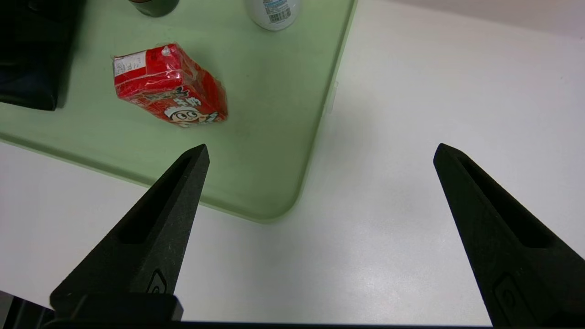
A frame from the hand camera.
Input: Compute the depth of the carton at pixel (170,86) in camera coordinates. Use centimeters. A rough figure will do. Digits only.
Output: 19
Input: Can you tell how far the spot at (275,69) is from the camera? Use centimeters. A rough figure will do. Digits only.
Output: 27
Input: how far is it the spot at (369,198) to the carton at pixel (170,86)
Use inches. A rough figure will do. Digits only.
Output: 7
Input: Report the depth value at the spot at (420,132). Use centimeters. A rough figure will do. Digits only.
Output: 26
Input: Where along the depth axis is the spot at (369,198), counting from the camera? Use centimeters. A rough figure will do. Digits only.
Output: 26
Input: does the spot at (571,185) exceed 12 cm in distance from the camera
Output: Yes.
